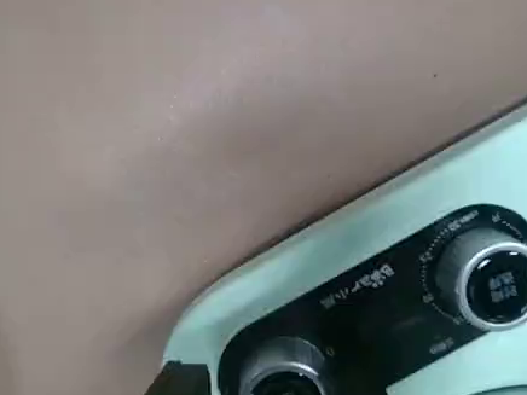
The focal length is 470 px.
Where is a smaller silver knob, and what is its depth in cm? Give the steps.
Pixel: (490, 276)
Opposite edges: (458, 311), (525, 244)
Size in the image = √((525 − 458)² + (311 − 244)²) = 95 px
True size ≈ 3.2 cm
Distance = focal length × true size / size in the image = 470 × 3.2 / 95 = 15.8 cm
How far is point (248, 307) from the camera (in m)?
0.177
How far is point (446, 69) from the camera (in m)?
0.213
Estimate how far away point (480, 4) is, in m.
0.209
